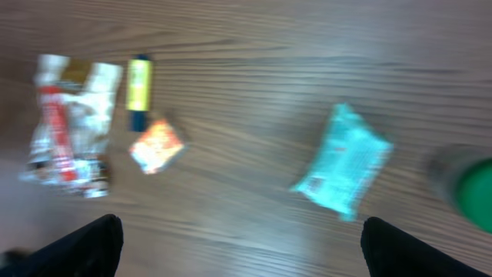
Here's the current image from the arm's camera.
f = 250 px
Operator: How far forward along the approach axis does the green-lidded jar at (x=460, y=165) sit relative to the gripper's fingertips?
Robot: 14.1 centimetres ahead.
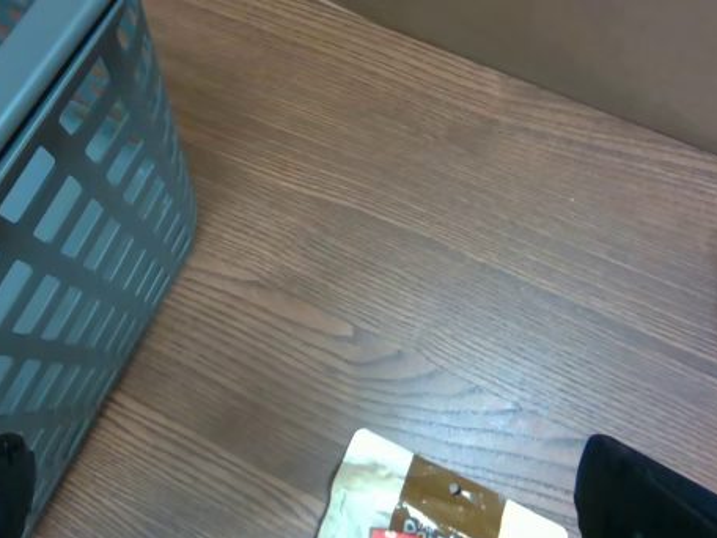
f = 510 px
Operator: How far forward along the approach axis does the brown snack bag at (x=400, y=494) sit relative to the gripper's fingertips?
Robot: 17.7 centimetres ahead.
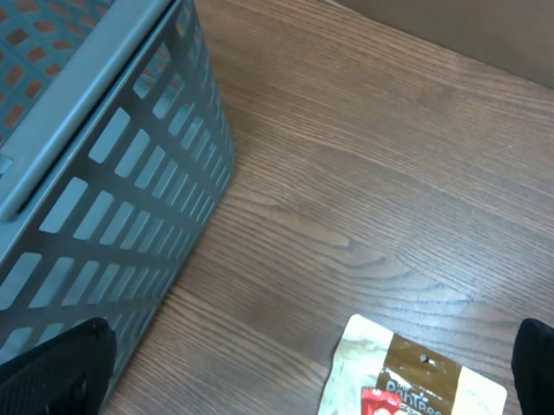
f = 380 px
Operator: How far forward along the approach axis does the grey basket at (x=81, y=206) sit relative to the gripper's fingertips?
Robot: 9.3 centimetres ahead.
